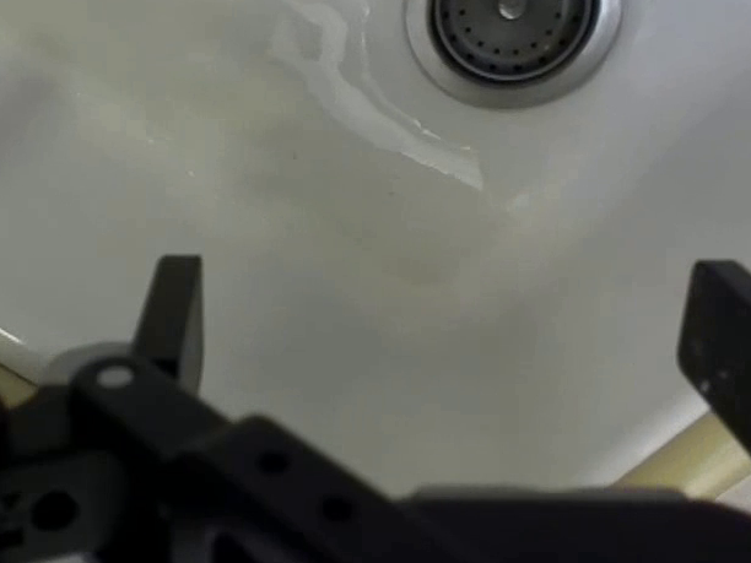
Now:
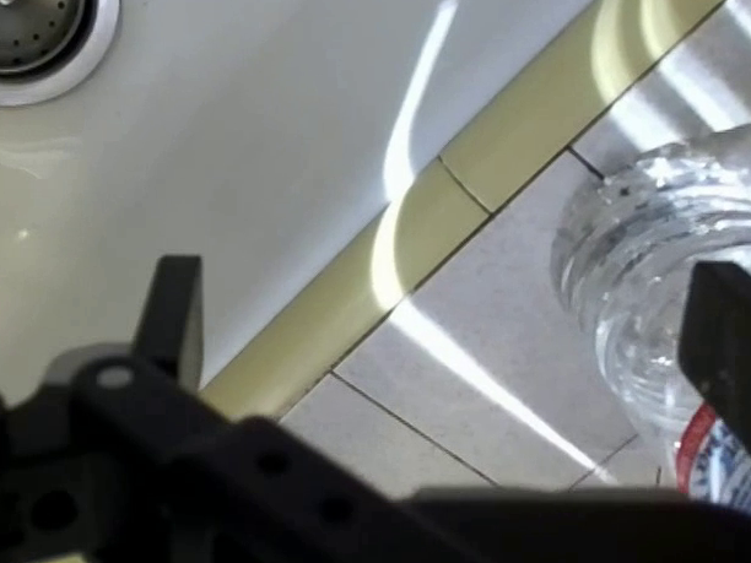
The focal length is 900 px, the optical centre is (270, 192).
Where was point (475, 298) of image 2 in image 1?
out of view
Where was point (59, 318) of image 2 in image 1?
[549, 298]
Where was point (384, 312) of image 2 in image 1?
out of view
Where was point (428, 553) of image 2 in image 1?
on the gripper
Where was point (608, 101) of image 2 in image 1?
out of view
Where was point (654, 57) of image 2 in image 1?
out of view
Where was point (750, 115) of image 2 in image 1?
out of view
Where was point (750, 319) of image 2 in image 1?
on the gripper
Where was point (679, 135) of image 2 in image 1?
out of view
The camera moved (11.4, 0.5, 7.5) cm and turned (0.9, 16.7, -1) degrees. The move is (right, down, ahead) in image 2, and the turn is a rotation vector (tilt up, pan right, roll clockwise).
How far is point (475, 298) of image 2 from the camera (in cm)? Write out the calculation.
In image 1: out of view, so can't triangulate
Depth by eye ≈ 29.8 cm
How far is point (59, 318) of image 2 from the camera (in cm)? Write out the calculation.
In image 1: (549, 298)
Lens distortion: small
With the camera's turn undone = (549, 298) rotated by (-0.9, -16.7, 1) degrees = (277, 310)
Parallax in x = 277 − 59 = 218 px
Pixels from centre = 277 − 270 = 7 px
Depth = (focal length × move right − pixels from centre × move ahead) ÷ parallax = (900 × 11.4 − 7 × 7.5) ÷ 218 = (10260 − 52.5) ÷ 218 = 10207.5 ÷ 218 = 46.8 cm
